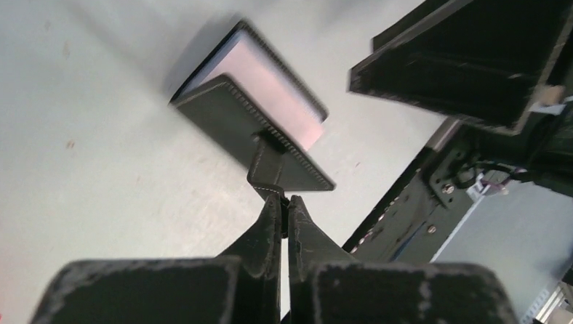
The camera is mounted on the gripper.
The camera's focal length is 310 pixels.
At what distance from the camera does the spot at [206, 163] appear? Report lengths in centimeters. 24.3 cm.
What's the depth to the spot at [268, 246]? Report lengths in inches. 3.4 in.
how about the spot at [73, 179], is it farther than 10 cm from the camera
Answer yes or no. Yes.
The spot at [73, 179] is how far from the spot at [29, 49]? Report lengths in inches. 3.2 in.
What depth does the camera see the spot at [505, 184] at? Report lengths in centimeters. 42.2 cm.
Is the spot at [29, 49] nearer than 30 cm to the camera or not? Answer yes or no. Yes.
